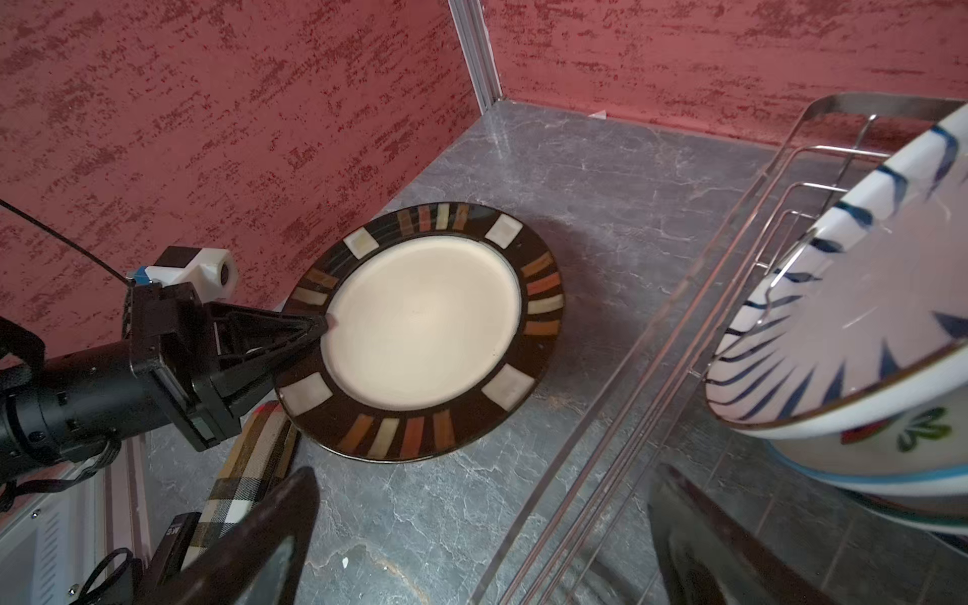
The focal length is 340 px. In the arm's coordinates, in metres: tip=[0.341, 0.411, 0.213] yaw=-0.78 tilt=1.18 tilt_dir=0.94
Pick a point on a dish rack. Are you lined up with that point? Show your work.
Dish rack: pixel (603, 465)
Spot straight below the gripper: (565, 548)
Offset right in the picture ≈ 0.036 m
Offset up in the picture ≈ 0.048 m
Picture right, in the arm's axes = (cos(yaw), sin(yaw)) = (cos(-0.78), sin(-0.78)) = (0.711, -0.703)
Picture up, in the arm's axes = (-sin(yaw), cos(yaw)) = (0.703, 0.711)
Move = offset right × picture right + offset up × picture up = 0.036 × (0.711, -0.703) + 0.048 × (0.703, 0.711) = (0.059, 0.009) m
New position = tip + move = (0.341, 0.411) + (0.059, 0.009) = (0.400, 0.420) m
Distance to move = √(0.059² + 0.009²) = 0.060 m
Lined up (within 0.02 m)? 0.060 ≥ 0.02, so no
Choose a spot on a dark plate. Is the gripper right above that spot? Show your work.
Dark plate: pixel (364, 431)
Spot straight below the gripper: (565, 548)
Offset right in the picture ≈ -0.103 m
Offset up in the picture ≈ 0.053 m
Picture right, in the arm's axes = (cos(yaw), sin(yaw)) = (cos(-0.78), sin(-0.78)) = (0.711, -0.703)
Picture up, in the arm's axes = (-sin(yaw), cos(yaw)) = (0.703, 0.711)
Move = offset right × picture right + offset up × picture up = -0.103 × (0.711, -0.703) + 0.053 × (0.703, 0.711) = (-0.036, 0.110) m
New position = tip + move = (0.341, 0.411) + (-0.036, 0.110) = (0.305, 0.521) m
Distance to move = √((-0.036)² + 0.110²) = 0.116 m
Lined up (within 0.02 m)? 0.116 ≥ 0.02, so no
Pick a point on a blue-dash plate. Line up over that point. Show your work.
Blue-dash plate: pixel (832, 356)
Spot straight below the gripper: (565, 548)
Offset right in the picture ≈ 0.147 m
Offset up in the picture ≈ 0.059 m
Picture right, in the arm's axes = (cos(yaw), sin(yaw)) = (cos(-0.78), sin(-0.78)) = (0.711, -0.703)
Picture up, in the arm's axes = (-sin(yaw), cos(yaw)) = (0.703, 0.711)
Move = offset right × picture right + offset up × picture up = 0.147 × (0.711, -0.703) + 0.059 × (0.703, 0.711) = (0.146, -0.061) m
New position = tip + move = (0.341, 0.411) + (0.146, -0.061) = (0.487, 0.350) m
Distance to move = √(0.146² + (-0.061)²) = 0.158 m
Lined up before the move (within 0.02 m)? 0.158 ≥ 0.02, so no
